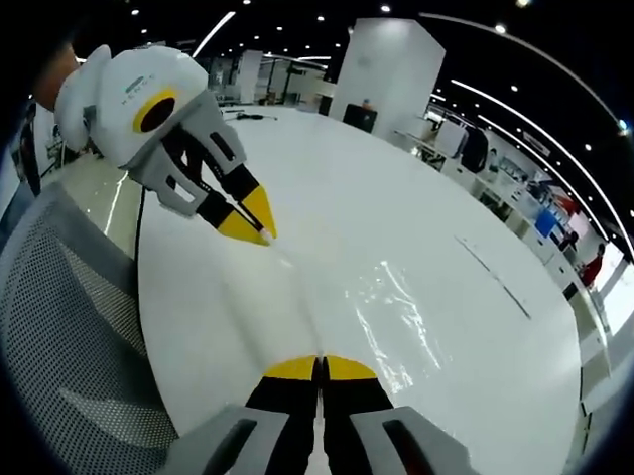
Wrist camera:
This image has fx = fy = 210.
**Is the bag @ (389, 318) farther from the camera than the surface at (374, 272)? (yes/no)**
No.

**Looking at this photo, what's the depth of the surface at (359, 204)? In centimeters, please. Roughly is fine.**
41 centimeters.

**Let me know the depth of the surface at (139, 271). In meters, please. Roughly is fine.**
0.19 meters.

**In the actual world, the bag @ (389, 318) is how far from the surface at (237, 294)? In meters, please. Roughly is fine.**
0.17 meters.

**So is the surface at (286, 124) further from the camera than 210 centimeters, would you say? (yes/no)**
No.

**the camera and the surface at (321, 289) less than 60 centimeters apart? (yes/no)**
Yes.

